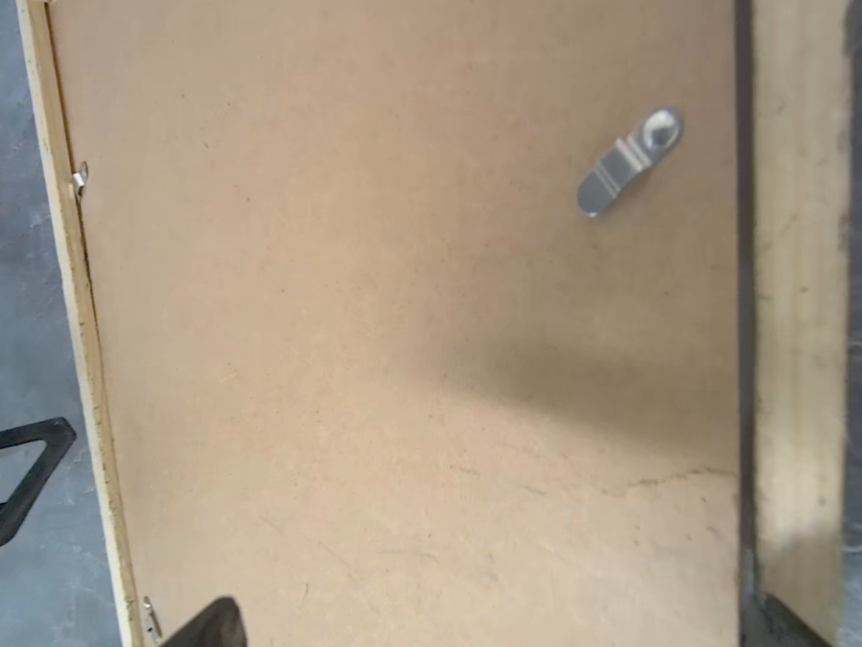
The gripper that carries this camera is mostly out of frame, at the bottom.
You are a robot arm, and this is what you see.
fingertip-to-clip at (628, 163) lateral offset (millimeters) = 33 right
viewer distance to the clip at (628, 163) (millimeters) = 114
